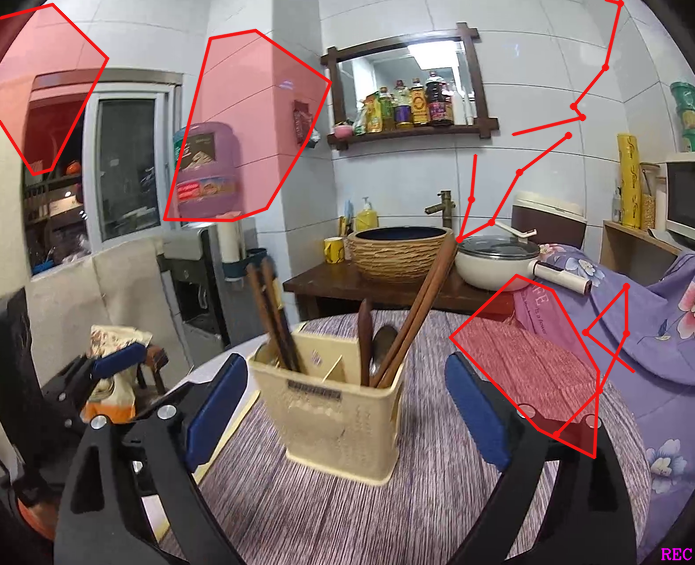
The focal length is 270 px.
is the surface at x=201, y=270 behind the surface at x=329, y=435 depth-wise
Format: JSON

{"result": true}

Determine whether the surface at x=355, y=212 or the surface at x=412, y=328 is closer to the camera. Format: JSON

{"result": "surface at x=412, y=328"}

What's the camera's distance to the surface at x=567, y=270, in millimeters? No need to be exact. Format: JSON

{"result_mm": 545}

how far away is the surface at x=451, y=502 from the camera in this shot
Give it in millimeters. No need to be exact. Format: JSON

{"result_mm": 200}

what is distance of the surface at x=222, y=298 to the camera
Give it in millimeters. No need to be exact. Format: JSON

{"result_mm": 946}

